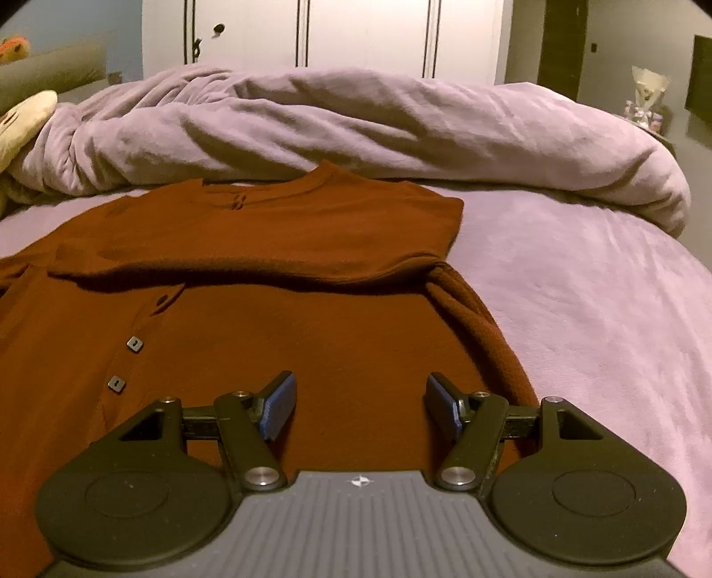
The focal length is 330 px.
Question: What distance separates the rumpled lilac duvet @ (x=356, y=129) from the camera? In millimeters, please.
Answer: 397 mm.

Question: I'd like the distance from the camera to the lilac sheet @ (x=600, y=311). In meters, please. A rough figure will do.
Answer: 0.23 m.

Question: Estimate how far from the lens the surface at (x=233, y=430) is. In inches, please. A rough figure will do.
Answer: 3 in.

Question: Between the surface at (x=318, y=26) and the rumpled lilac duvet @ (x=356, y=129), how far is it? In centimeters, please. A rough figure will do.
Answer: 190 cm.

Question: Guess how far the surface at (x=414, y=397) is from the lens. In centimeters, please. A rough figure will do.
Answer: 16 cm.

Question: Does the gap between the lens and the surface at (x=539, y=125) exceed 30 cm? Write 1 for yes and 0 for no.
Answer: 1

